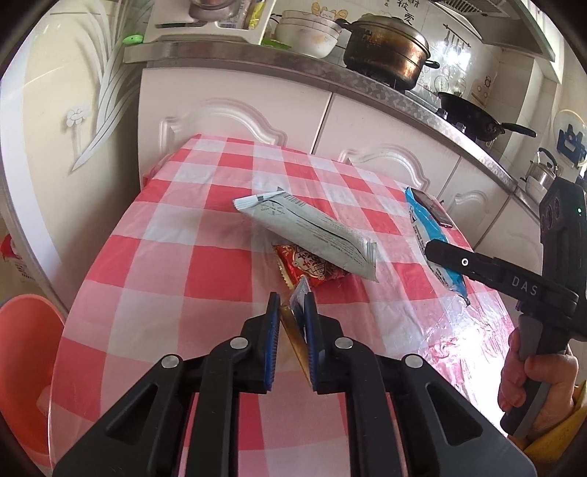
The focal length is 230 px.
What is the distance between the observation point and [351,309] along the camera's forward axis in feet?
0.633

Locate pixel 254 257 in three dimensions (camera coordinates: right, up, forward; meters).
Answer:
(-0.038, -0.014, 0.208)

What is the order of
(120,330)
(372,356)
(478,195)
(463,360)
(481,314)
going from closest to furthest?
(372,356) < (120,330) < (463,360) < (481,314) < (478,195)

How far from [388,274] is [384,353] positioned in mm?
101

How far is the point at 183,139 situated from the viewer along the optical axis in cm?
40.2

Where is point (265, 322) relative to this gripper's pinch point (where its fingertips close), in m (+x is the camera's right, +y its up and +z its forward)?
(-0.013, 0.000, -0.037)

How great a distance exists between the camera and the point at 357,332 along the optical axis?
0.176 metres

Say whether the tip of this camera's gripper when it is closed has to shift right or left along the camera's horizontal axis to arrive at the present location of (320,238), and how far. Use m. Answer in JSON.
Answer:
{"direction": "right", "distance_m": 0.023}

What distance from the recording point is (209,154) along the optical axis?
339 millimetres

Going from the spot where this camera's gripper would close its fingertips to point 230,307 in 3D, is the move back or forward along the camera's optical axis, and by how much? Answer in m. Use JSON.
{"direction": "forward", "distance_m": 0.033}

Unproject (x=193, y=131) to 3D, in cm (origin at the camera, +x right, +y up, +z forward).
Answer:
(-21.0, 23.2, 39.5)

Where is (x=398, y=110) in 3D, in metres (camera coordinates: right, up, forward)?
(0.218, 0.278, 0.381)

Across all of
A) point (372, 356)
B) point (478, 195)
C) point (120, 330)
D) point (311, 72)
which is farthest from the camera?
point (478, 195)

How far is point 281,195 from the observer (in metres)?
0.251

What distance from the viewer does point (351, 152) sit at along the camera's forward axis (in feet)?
1.544

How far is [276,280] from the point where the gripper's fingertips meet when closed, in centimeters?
6.8

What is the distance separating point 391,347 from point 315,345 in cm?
13.3

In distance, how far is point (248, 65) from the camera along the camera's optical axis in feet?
1.026

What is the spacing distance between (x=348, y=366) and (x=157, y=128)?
522 millimetres

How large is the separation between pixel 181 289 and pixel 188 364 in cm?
10.4

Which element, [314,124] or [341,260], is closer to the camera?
[341,260]

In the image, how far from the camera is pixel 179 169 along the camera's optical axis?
0.934 feet

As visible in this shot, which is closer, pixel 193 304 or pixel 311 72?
pixel 193 304

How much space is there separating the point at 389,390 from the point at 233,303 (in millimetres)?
133

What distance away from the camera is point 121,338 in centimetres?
11.4

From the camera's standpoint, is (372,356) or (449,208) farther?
(449,208)

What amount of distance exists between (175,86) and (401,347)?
0.546 metres
